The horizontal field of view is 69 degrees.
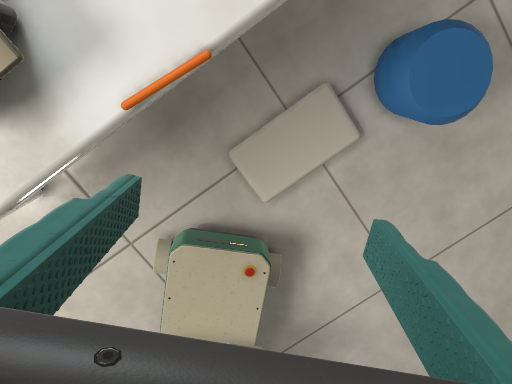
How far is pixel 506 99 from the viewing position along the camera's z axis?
140.6 cm

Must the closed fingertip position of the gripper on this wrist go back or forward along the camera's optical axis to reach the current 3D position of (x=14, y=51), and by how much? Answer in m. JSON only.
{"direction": "forward", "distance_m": 0.291}

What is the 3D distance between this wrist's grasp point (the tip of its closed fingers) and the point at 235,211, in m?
1.263

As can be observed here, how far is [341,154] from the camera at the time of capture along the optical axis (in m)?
1.428

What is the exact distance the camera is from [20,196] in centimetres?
68.3

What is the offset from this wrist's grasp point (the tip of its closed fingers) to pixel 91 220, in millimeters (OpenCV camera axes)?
(-62, -3, -66)

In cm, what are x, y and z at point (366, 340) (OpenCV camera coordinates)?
(49.8, 66.9, 167.2)

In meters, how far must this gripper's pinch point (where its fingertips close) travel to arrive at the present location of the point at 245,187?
1.235

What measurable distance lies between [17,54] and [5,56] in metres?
0.016

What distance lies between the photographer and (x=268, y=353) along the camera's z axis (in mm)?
75

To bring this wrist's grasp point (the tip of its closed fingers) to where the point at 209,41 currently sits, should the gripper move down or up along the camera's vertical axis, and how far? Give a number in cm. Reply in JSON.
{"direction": "up", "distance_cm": 26.6}

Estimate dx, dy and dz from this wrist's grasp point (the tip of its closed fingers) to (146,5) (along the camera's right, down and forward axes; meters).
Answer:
(-0.177, -0.316, 0.393)

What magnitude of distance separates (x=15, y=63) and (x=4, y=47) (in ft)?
0.073

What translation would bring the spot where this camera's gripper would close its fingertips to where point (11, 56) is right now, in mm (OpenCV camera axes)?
(-329, -197, 291)

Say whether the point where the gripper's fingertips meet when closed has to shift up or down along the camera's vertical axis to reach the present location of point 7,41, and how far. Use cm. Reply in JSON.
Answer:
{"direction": "up", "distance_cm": 21.5}

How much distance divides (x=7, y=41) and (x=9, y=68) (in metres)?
0.034

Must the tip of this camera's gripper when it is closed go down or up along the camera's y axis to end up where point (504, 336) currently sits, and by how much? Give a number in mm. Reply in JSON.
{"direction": "down", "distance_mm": 31}

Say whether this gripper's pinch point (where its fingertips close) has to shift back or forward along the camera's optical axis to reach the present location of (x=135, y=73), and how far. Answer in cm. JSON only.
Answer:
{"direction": "forward", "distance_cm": 42.1}

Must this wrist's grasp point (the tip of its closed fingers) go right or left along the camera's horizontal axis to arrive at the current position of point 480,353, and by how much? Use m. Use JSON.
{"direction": "right", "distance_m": 0.065}

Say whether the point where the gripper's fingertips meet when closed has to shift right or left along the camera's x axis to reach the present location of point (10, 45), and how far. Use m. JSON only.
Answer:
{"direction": "left", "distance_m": 0.328}
